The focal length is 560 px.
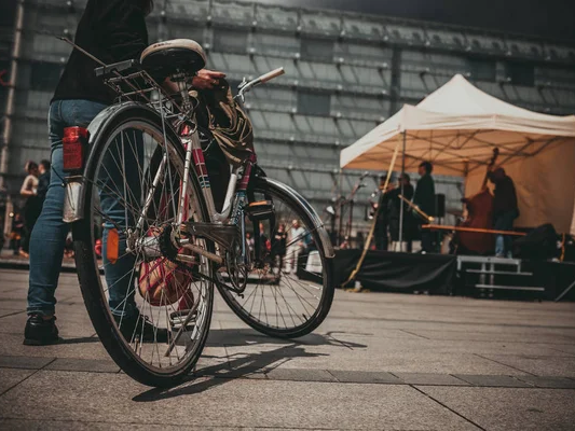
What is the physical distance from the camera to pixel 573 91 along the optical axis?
157ft

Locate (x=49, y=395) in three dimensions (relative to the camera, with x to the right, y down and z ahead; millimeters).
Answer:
(-685, 519, 1610)

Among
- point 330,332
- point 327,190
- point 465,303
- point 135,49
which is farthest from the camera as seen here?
point 327,190

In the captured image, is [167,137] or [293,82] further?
[293,82]

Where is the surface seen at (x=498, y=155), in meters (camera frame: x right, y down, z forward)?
(4.66, -1.32, 12.25)

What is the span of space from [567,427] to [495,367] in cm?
93

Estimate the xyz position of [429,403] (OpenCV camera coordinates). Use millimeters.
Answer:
(461, 610, 1803)

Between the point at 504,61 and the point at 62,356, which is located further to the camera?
the point at 504,61

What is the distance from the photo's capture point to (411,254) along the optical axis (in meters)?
8.98

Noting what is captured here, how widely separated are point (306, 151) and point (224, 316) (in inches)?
1617

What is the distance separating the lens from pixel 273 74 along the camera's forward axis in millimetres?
3100

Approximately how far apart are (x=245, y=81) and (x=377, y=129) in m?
7.74

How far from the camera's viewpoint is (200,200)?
2365mm

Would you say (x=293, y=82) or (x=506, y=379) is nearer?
(x=506, y=379)

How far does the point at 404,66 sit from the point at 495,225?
38942mm

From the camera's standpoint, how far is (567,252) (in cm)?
1001

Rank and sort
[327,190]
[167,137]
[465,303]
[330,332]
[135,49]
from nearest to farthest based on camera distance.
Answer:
[167,137] → [135,49] → [330,332] → [465,303] → [327,190]

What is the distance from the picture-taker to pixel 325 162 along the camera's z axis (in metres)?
44.8

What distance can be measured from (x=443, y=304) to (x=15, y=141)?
42214mm

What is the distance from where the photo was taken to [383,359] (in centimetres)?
262

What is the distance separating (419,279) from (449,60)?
42.4 metres

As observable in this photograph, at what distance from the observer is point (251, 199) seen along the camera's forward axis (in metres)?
3.00

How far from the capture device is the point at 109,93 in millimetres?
2531
